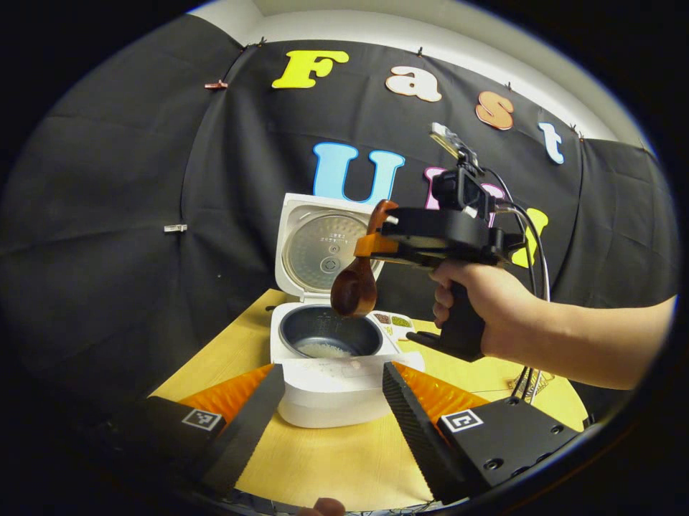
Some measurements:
**Give me the direct distance from the surface at column 316, row 271 to the surface at column 373, row 367. [centimetres]**
26.3 cm.

**Work out how far the surface at column 278, row 257 is from the camera's viewpoint. [centimetres]**
42.9 cm.

**Say which is nearer to the lens: the surface at column 316, row 271 or the surface at column 373, row 367.**
The surface at column 373, row 367.

**Please determine how far apart the surface at column 230, row 233 and the surface at column 141, row 241 are. [centimetres]**
35.4 cm.

**How much is the distance from the surface at column 278, row 257 to the surface at column 297, row 310? [centimetres]**
12.9 cm.

**Could you estimate how far the surface at column 405, row 131 is from the camera? [centimetres]**
71.0 cm.

**Could you estimate how far the surface at column 297, row 310 is from the camera? [centimetres]**
44.8 cm.

**Compared with the surface at column 141, row 241, is the surface at column 230, row 233 closer to the camera?**
No.

